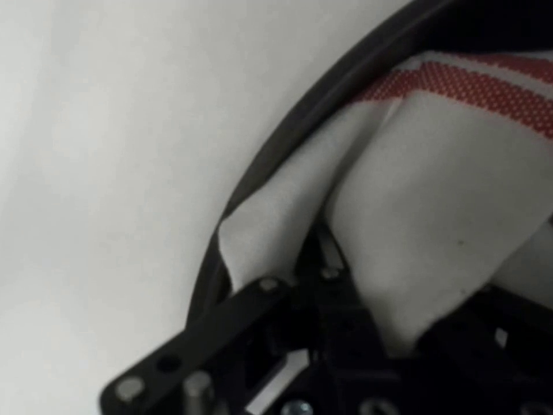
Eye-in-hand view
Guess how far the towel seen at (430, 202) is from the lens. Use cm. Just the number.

12.6

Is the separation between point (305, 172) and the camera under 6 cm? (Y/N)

N

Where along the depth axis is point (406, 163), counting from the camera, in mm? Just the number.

131

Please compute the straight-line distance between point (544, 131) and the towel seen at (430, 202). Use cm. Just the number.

3.8

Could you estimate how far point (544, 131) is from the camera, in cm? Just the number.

12.4

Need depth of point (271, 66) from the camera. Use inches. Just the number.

7.0

